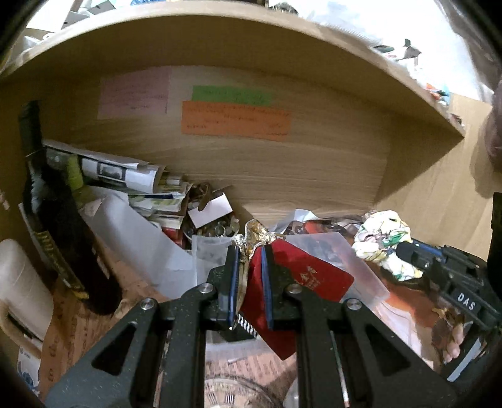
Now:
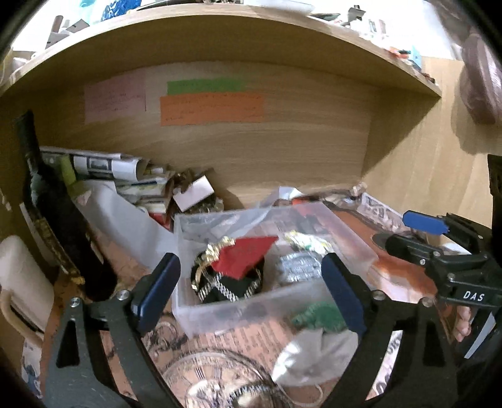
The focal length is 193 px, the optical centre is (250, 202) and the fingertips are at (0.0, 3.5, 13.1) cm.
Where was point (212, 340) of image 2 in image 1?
[225, 367]
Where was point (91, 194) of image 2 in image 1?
[101, 205]
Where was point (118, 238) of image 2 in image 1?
[127, 254]
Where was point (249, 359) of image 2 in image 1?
[261, 386]
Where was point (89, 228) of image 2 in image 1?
[96, 242]
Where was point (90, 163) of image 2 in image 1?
[101, 169]
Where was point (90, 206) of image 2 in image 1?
[98, 218]
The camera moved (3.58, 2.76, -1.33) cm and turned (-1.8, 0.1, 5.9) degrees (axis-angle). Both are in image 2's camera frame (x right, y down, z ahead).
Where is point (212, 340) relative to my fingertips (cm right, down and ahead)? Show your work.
Same point in image 1: (225, 367)
Lens distortion: too large to triangulate
Depth ≈ 18.6 cm
Right of the camera ≈ -4.6 cm
Down from the camera ≈ 16.7 cm
Offset = (right, down, depth) − fingertips = (-4.6, 16.7, 18.6) − (0.0, 3.5, 13.1) = (-4.6, 13.2, 5.5) cm
Would closing now pinch that exact spot? no
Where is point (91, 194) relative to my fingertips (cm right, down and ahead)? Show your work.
Same point in image 1: (101, 205)
Lens distortion: too large to triangulate
Depth ≈ 20.6 cm
Right of the camera ≈ -22.8 cm
Down from the camera ≈ -1.2 cm
Offset = (right, down, depth) − fingertips = (-22.8, -1.2, 20.6) − (0.0, 3.5, 13.1) = (-22.8, -4.7, 7.5) cm
Would closing now pinch that exact spot? no
